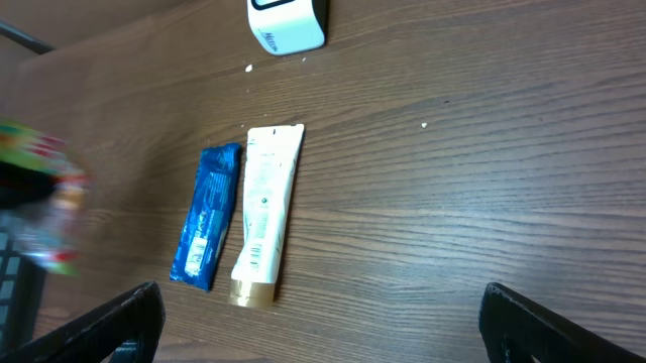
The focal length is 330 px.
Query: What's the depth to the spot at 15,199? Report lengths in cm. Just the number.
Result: 28.6
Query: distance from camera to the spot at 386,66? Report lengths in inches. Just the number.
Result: 14.9
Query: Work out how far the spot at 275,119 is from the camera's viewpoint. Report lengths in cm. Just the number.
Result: 42.9
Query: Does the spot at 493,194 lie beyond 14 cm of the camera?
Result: yes
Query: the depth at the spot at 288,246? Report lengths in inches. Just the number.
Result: 14.8
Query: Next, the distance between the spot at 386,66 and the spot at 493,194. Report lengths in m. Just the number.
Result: 0.185
